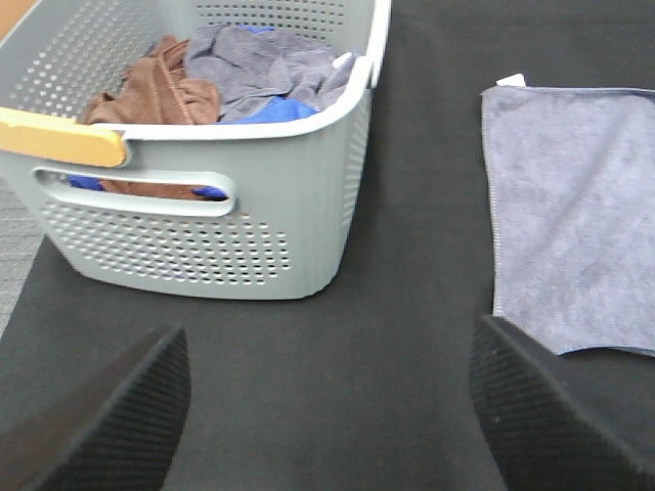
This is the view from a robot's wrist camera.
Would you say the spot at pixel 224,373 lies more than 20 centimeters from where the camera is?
Yes
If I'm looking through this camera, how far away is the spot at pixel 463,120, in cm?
Roughly 54.9 centimeters
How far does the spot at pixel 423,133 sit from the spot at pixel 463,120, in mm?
Roughly 49 millimeters
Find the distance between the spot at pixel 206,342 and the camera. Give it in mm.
Roughly 390 millimeters
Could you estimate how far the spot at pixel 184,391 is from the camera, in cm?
Roughly 11.6 centimeters
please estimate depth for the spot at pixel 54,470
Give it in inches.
Roughly 2.5 inches
